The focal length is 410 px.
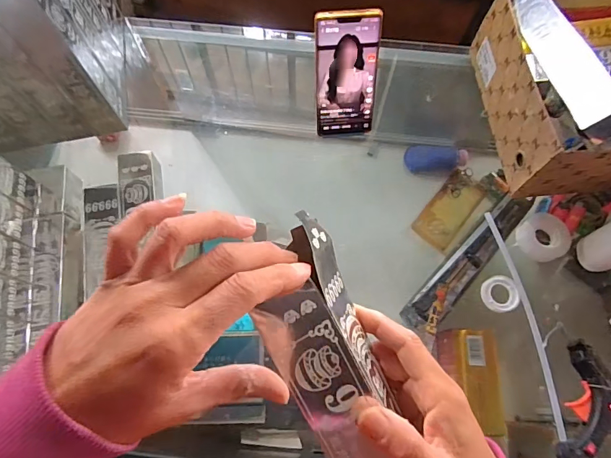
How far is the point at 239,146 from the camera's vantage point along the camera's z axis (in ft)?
2.67

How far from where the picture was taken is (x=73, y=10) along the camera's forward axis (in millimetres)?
444

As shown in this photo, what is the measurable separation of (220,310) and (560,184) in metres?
0.47

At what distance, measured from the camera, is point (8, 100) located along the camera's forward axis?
18.39 inches

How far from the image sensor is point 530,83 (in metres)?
0.46

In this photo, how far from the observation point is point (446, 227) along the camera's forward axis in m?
0.75

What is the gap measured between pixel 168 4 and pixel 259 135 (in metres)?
0.96

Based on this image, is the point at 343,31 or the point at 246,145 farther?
the point at 246,145

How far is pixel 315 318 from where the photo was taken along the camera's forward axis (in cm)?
23.6

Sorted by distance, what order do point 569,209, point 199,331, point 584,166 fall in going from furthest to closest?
1. point 569,209
2. point 584,166
3. point 199,331

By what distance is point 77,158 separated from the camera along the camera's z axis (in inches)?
31.37

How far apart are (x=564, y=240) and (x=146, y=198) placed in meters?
0.50

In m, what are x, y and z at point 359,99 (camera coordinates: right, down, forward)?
(0.067, -0.161, 0.516)

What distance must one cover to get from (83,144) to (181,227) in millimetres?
716

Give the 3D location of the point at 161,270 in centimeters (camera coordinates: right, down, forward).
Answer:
(-7.1, 2.0, 20.2)

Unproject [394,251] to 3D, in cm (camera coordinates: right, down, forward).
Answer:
(16.8, 4.3, 78.3)

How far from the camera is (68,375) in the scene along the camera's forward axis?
18.6 centimetres

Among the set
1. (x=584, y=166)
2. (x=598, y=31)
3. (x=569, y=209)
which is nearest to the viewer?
(x=584, y=166)

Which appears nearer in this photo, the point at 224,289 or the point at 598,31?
the point at 224,289

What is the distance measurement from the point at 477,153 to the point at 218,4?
3.901 ft

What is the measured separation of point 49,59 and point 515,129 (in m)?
0.53

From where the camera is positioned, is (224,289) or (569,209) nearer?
(224,289)

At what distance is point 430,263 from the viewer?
0.75m
